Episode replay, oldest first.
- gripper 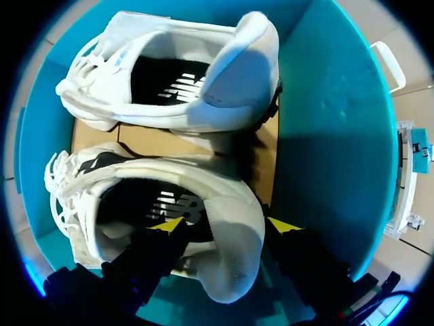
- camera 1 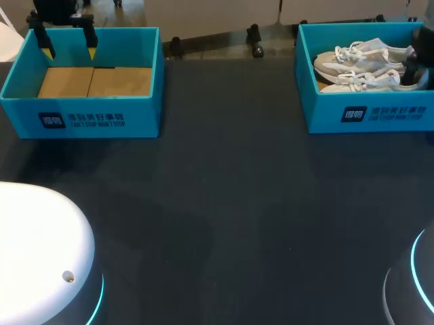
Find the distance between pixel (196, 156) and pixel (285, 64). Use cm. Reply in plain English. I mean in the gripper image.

Straight line: 15.4 cm.

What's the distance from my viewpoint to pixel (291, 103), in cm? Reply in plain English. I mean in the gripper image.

I'd say 12.6 cm.

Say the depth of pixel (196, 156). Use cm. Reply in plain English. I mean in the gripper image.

15.1 cm, roughly.

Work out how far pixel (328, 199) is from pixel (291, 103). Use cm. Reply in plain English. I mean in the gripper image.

Roughly 10.2 cm.

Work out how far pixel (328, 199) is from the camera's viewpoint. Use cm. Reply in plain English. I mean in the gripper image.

Maybe 7.0 cm.

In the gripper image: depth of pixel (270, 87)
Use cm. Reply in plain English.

I'd estimate 6.2 cm.

